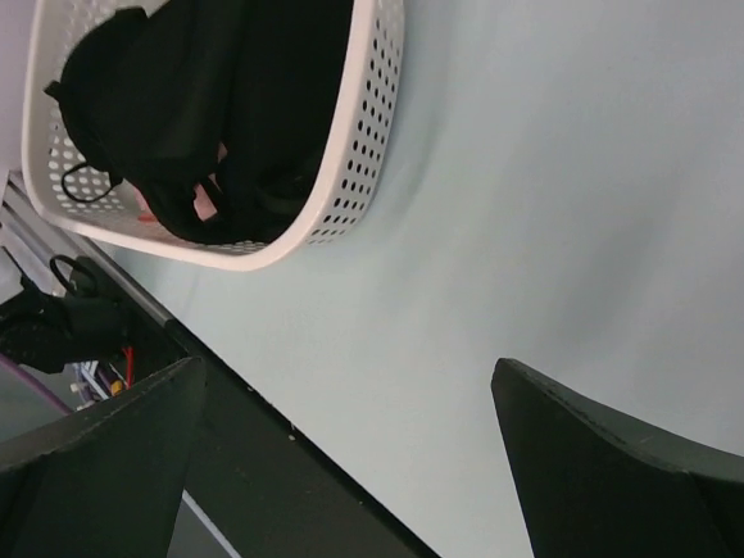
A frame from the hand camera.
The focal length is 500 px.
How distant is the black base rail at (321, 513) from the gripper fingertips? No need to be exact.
266mm
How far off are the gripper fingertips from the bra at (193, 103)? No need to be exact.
249mm
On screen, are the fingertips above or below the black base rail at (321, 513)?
above
